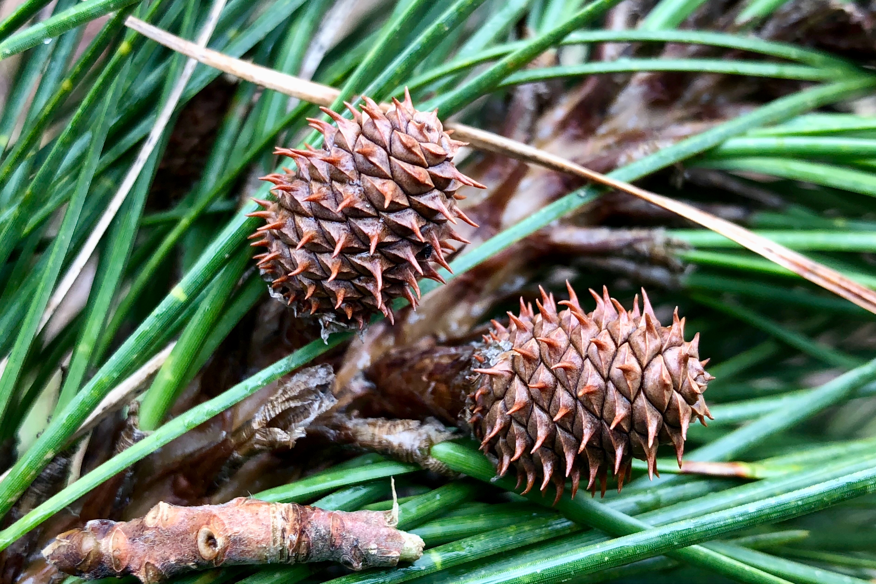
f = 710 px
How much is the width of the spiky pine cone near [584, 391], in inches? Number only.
0.7

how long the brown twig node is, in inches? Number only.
1.2

